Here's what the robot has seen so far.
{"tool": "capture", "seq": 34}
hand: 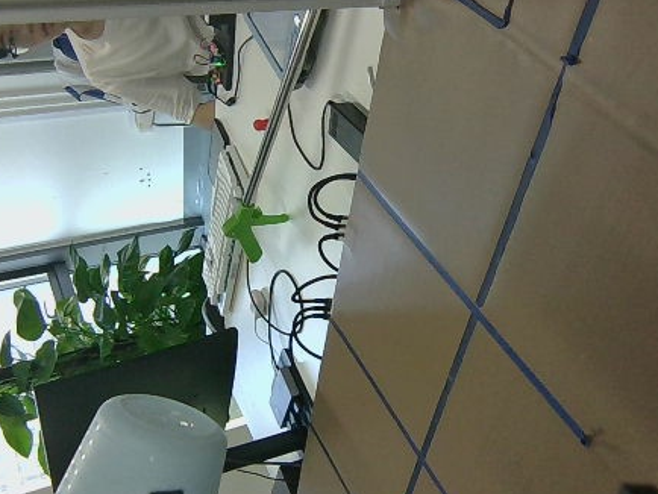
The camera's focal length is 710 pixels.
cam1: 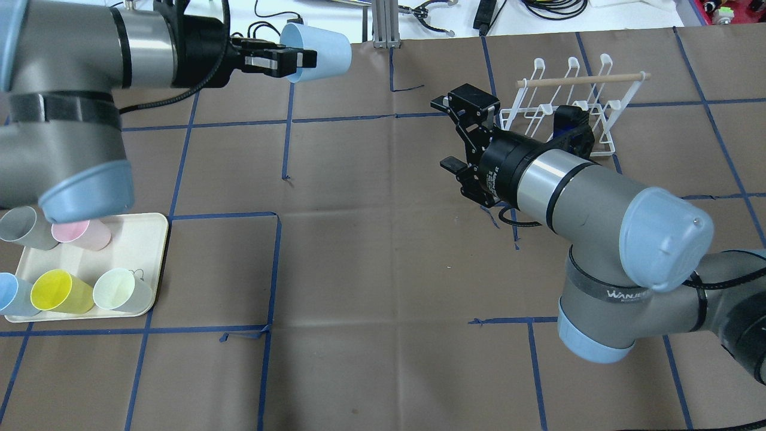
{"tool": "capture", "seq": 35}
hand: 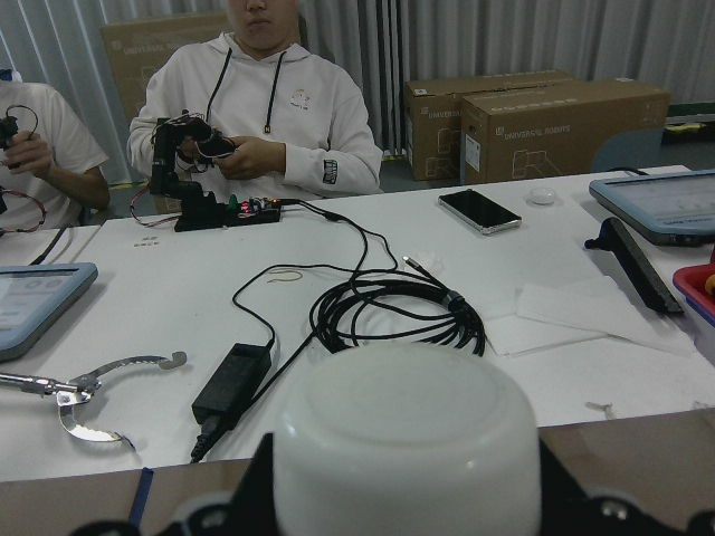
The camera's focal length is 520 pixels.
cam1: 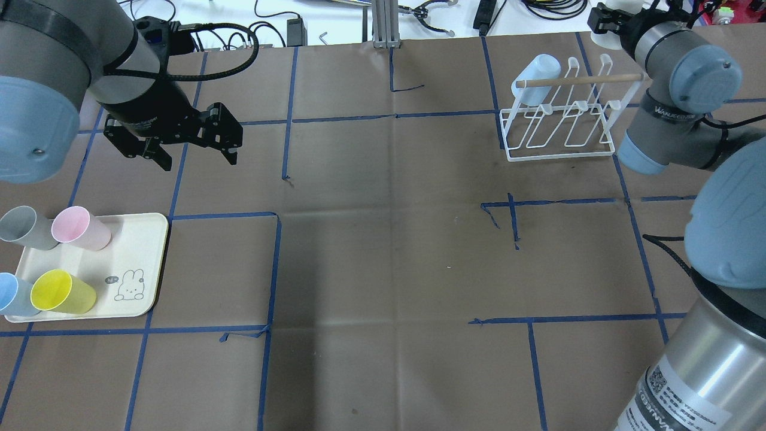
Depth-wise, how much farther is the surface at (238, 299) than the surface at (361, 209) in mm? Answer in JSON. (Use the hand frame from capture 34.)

{"result_mm": 747}

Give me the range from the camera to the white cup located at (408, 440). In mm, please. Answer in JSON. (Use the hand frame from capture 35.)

{"result_mm": 106}

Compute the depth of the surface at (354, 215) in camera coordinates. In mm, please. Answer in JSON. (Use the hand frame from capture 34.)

{"result_mm": 839}

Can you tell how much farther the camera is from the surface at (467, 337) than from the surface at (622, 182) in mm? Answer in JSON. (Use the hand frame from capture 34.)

{"result_mm": 201}

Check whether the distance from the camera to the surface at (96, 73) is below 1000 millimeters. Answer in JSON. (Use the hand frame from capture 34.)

{"result": false}

